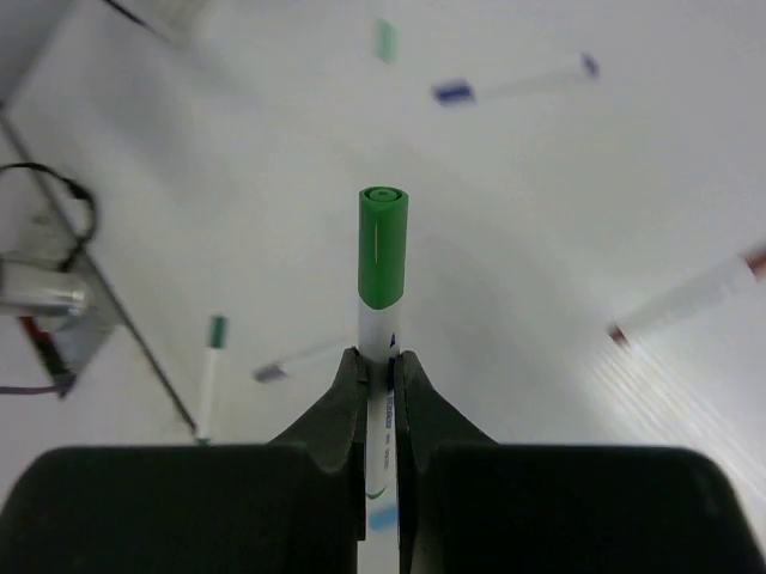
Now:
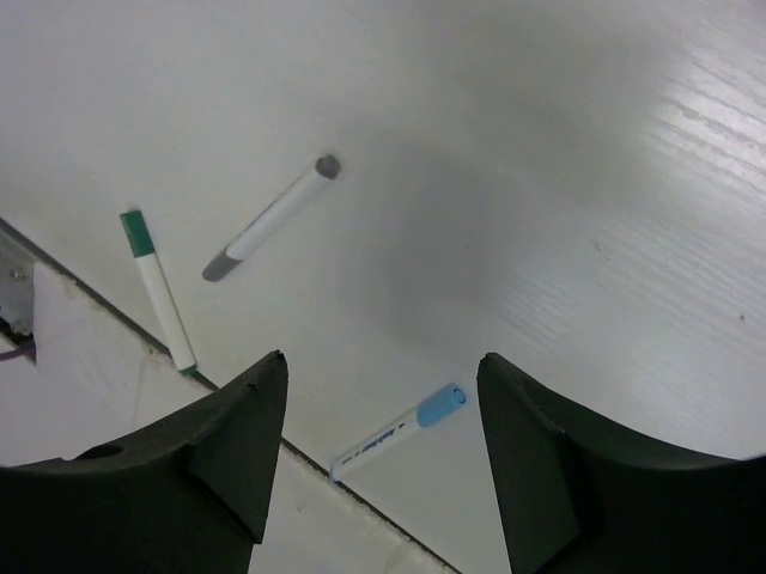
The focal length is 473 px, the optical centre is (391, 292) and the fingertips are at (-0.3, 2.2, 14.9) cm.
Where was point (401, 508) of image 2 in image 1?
out of view
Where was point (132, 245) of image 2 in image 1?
[208, 338]
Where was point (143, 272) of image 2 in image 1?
[208, 360]
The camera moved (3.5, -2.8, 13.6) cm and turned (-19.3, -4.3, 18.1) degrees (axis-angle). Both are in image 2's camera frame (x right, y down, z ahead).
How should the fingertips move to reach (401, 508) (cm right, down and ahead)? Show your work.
In image 1: out of view, so can't triangulate
Depth by eye ≈ 31.5 cm
Right of the camera = (x - centre x) × depth / focal length = (401 - 391) × 31.5 / 473 = 0.7 cm
Down from the camera = (y - centre y) × depth / focal length = (508 - 292) × 31.5 / 473 = 14.4 cm
Offset = (right, down, depth) - fingertips = (0.7, 14.4, 31.5) - (-0.3, 2.2, 14.9) = (1.0, 12.2, 16.6) cm
Between the fingers? no
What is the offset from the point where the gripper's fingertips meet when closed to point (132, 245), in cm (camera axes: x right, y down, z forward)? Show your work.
In image 1: (208, 338)
Lens distortion: small
With the camera's turn undone = (208, 338) rotated by (19.3, 4.3, -18.1) degrees = (245, 229)
Shift in x = 245 - 132 = 113 px
Pixels from centre = 245 - 391 = -146 px
Depth = (focal length × move right - pixels from centre × move ahead) / shift = (473 × 3.5 - (-146) × 13.6) / 113 = (1655.5 - (-1985.6)) / 113 = 3641.1 / 113 = 32.2 cm
Right of the camera ≈ -17.8 cm
Down from the camera ≈ -3.3 cm
Offset = (right, down, depth) - fingertips = (-17.8, -3.3, 32.2) - (-0.3, 2.2, 14.9) = (-17.5, -5.5, 17.3) cm
Between the fingers? no
